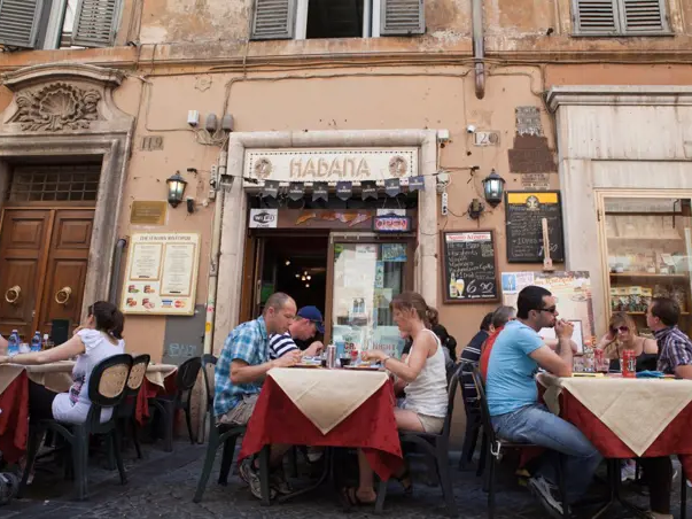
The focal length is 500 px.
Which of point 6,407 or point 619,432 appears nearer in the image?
point 619,432

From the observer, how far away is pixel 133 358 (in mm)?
3867

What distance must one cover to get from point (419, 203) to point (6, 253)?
573cm

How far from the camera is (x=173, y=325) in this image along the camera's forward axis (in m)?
6.27

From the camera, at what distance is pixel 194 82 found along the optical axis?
6.93m

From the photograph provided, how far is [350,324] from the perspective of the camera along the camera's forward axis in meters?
6.39

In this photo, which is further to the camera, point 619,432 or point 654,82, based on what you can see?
point 654,82

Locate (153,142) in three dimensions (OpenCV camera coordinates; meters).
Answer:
(-2.57, -1.56, 6.80)

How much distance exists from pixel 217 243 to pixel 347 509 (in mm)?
3985

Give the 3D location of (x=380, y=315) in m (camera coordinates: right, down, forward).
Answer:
(0.44, 0.70, 6.37)

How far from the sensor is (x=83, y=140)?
6.89 meters

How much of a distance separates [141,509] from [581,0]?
7593 mm

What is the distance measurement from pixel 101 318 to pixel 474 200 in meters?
4.31

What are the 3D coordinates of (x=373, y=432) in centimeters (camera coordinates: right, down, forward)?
(16, 102, 298)

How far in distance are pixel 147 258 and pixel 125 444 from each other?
2.33 metres

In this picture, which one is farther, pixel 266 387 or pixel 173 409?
pixel 173 409

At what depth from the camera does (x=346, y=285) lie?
21.2 ft

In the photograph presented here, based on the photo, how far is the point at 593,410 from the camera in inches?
108

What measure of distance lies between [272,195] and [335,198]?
83 centimetres

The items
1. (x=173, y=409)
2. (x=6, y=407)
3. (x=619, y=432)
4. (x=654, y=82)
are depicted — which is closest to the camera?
(x=619, y=432)

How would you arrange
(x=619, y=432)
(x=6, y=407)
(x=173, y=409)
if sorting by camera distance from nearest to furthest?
(x=619, y=432)
(x=6, y=407)
(x=173, y=409)

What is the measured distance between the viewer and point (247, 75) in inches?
271

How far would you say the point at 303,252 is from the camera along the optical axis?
744cm
